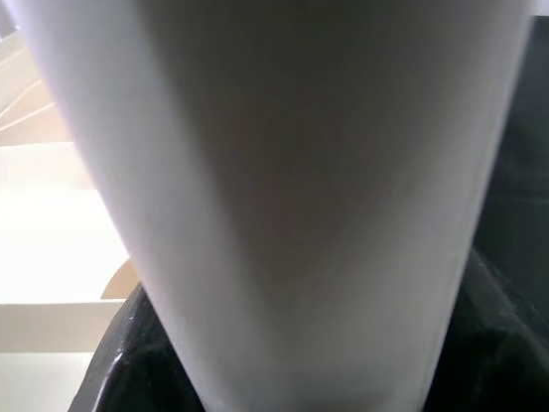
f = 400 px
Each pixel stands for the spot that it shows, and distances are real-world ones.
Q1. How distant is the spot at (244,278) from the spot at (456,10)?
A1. The spot at (244,278) lies at a distance from the spot at (456,10) of about 4.1 centimeters.

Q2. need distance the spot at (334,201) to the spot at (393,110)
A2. The distance from the spot at (334,201) to the spot at (393,110) is 1.3 centimeters.

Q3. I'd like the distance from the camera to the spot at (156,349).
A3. Measured from the camera, the spot at (156,349) is 6.1 centimeters away.

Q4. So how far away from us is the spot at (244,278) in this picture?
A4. The spot at (244,278) has a depth from the camera of 5.5 centimeters.

